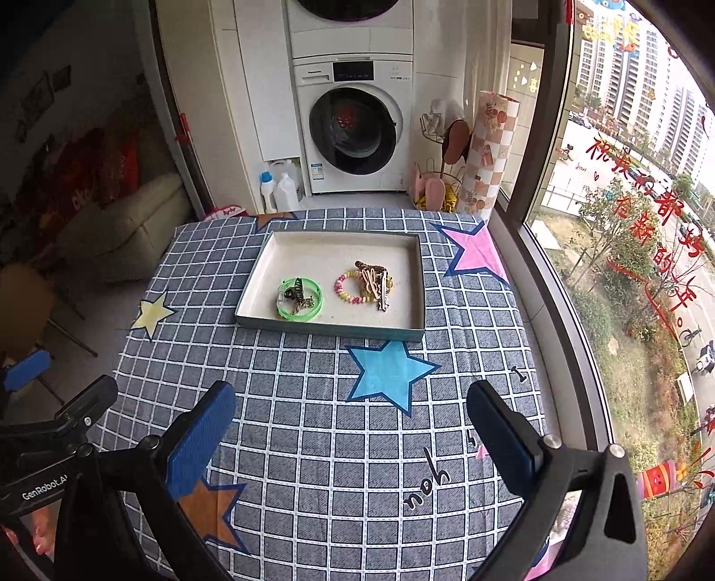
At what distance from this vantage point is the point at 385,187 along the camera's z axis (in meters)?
1.539

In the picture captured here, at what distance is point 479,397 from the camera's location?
0.308 ft

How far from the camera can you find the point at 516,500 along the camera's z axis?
243 millimetres

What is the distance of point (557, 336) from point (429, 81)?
1339 millimetres

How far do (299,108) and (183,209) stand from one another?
83.5cm

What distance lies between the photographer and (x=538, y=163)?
860 mm

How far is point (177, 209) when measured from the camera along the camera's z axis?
1.209 meters

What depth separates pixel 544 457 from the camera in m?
0.058

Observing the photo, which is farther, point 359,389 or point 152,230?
point 152,230

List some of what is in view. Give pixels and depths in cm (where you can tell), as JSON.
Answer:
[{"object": "tray", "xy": [259, 279], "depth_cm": 47.9}, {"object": "green bangle", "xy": [298, 299]}, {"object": "bead bracelet", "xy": [352, 288]}]

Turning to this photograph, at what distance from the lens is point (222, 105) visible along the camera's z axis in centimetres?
85.6

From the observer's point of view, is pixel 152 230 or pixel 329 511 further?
pixel 152 230

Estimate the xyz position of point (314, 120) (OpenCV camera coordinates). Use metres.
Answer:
(-0.183, -0.948, 1.178)

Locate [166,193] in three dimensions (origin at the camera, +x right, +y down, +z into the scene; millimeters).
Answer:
(-917, -558, 1063)

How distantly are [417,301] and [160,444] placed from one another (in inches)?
16.22

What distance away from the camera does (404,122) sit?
119.1 cm

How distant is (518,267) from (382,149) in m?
0.859

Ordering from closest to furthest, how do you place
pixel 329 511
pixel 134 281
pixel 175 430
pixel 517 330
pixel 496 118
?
pixel 175 430, pixel 329 511, pixel 517 330, pixel 496 118, pixel 134 281
